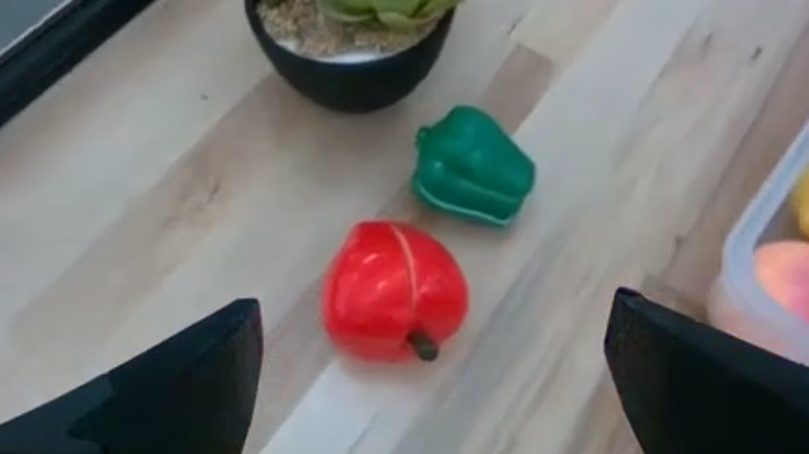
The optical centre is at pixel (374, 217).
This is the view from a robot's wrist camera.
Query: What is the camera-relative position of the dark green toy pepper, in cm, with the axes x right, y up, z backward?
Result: (4.4, 2.4, -26.4)
